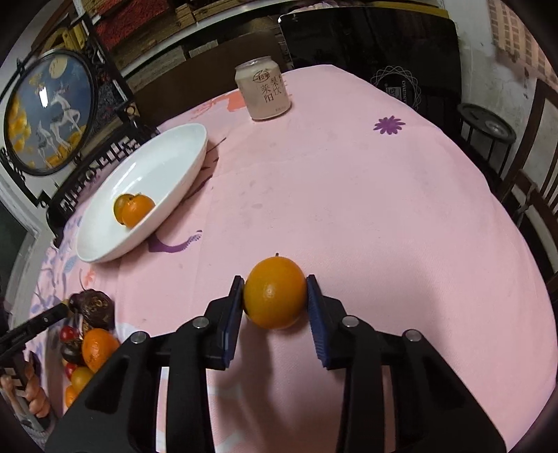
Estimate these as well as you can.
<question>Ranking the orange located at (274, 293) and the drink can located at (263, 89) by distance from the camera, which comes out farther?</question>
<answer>the drink can</answer>
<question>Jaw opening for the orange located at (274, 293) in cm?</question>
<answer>3.3 centimeters</answer>
